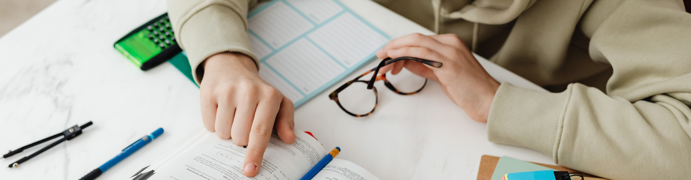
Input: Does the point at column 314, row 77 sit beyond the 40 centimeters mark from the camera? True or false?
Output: true
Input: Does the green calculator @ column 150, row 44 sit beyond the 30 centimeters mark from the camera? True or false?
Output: true
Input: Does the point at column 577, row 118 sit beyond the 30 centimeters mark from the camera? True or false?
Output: true
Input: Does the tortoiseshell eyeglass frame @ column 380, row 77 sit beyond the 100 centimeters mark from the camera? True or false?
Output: false
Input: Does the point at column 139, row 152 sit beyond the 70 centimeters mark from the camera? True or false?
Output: false
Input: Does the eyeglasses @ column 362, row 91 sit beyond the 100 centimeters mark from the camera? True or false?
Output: false
